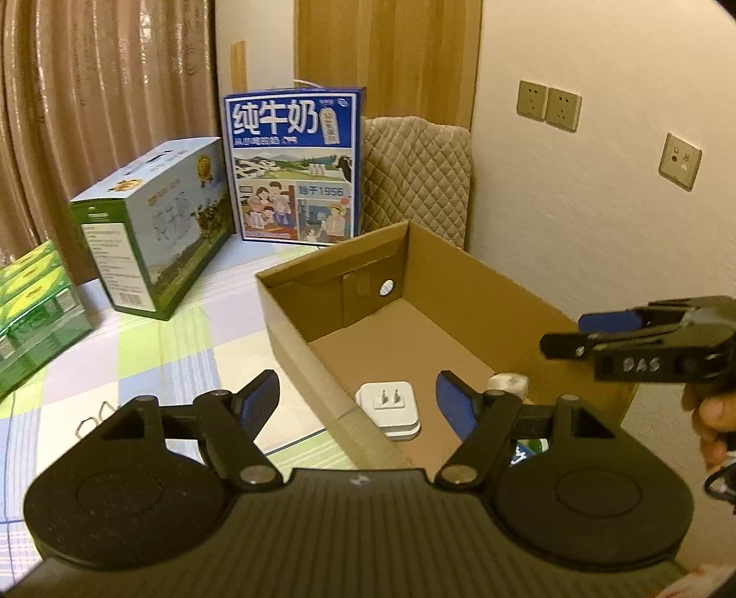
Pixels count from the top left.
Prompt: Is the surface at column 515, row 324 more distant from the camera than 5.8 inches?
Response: Yes

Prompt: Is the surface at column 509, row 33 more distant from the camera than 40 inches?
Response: No

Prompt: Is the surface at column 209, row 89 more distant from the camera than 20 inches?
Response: Yes

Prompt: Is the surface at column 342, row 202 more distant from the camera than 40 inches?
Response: No

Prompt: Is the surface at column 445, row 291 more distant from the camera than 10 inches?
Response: Yes

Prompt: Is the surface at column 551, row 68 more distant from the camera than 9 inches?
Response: Yes

